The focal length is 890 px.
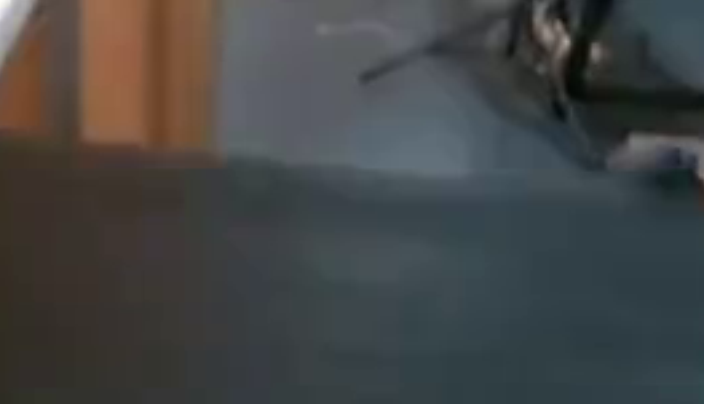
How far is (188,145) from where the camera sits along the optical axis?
0.944 metres

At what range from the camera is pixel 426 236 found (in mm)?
409

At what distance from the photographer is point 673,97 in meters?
2.545

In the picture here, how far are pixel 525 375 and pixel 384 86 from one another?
85.05 inches

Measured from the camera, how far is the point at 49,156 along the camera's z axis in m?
0.410

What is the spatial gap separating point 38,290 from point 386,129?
196.3 cm

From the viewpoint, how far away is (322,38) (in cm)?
269.9

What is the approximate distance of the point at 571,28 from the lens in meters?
2.384

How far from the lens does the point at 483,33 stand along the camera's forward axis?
2.856m

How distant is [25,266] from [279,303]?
10.3 centimetres

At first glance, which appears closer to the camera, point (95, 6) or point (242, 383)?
point (242, 383)

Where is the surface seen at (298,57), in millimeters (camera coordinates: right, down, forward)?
(-160, -408, 2574)

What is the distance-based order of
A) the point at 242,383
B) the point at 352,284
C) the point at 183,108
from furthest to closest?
the point at 183,108 > the point at 352,284 > the point at 242,383

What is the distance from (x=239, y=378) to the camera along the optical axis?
315mm

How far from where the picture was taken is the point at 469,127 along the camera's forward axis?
233.9 centimetres

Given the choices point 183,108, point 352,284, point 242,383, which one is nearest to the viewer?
point 242,383

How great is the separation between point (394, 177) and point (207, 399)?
0.179 meters

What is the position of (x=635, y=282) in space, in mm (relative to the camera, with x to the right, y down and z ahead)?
(126, 37, 408)

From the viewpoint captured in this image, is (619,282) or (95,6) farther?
(95,6)

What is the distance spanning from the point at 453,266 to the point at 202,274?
111 mm

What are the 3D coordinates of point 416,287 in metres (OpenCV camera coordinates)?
(0.026, 0.037, 0.377)

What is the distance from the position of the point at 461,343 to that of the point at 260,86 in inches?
82.09
